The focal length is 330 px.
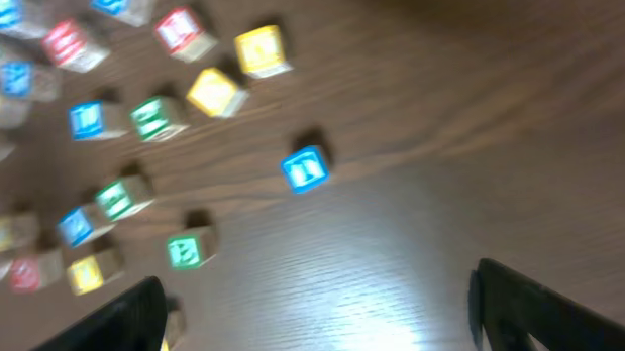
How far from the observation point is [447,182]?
27.6 centimetres

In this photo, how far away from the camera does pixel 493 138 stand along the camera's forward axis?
26.6 centimetres

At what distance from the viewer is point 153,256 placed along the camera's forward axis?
336mm

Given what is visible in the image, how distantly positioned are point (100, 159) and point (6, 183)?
128 millimetres

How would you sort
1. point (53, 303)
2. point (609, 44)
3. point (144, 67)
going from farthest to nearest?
point (53, 303) → point (144, 67) → point (609, 44)

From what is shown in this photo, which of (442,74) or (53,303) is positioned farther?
(53,303)

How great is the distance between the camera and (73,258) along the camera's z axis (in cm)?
35.6

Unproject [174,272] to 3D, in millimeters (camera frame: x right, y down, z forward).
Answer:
(-142, 100, 334)

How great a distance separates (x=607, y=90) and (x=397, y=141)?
0.159 meters

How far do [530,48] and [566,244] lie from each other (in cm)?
15.9

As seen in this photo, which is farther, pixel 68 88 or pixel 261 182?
pixel 68 88

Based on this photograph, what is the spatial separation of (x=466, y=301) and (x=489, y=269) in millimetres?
229

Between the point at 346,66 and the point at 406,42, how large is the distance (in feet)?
0.170

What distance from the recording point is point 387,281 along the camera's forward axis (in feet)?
0.965

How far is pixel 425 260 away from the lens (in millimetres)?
286

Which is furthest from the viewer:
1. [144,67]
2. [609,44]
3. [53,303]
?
[53,303]

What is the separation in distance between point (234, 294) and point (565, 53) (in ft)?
1.154

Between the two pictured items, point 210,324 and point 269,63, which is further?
point 210,324

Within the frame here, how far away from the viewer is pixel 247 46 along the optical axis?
10.40 inches

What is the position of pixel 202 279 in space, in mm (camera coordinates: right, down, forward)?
(-111, 106, 329)

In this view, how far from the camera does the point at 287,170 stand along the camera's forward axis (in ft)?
0.880

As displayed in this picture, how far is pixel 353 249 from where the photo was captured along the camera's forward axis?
297 millimetres

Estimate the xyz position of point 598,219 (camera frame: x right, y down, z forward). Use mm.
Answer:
(226, 35, 258)
